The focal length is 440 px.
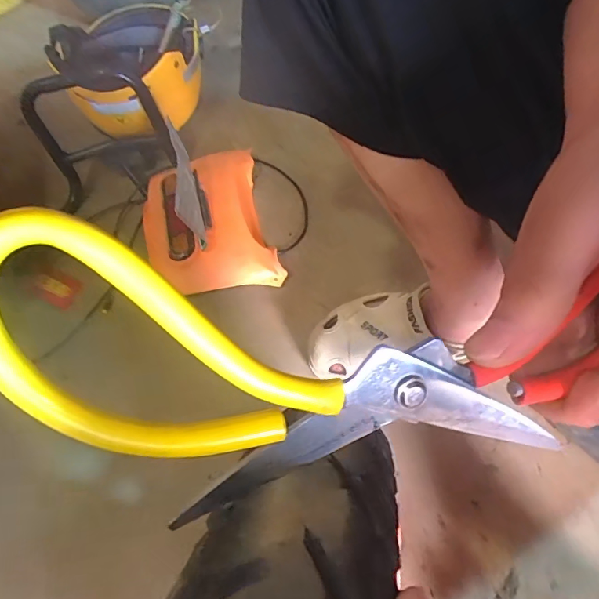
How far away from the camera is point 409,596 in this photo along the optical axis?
4.55 inches

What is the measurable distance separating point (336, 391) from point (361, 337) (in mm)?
382

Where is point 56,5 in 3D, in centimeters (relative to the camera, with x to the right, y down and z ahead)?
(-48.5, -58.5, 87.7)

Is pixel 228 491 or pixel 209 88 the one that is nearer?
pixel 228 491

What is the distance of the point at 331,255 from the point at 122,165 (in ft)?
1.151

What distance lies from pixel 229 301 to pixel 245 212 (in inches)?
5.61

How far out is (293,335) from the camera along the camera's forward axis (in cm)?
58.6

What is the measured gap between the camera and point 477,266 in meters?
0.434

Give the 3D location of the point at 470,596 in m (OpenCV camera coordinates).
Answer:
(0.171, 0.296, 0.439)

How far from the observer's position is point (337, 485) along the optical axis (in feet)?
0.472

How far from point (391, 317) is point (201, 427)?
1.332 ft

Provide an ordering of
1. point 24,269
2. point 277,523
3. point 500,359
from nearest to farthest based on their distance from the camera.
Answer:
point 277,523 → point 500,359 → point 24,269

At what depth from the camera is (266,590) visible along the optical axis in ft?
0.363

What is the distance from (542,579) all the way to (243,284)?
46.3 centimetres

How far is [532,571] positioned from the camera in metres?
0.447

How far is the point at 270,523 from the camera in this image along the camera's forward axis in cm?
12.7

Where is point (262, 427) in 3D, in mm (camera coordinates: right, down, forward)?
(-12, 40, 138)

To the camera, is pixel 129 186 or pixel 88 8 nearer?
pixel 129 186

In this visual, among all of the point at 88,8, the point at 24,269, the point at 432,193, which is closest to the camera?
the point at 432,193

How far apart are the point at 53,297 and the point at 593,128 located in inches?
25.45

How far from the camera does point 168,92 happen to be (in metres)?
0.603

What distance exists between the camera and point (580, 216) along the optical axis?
0.487 ft

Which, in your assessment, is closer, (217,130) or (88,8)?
(217,130)
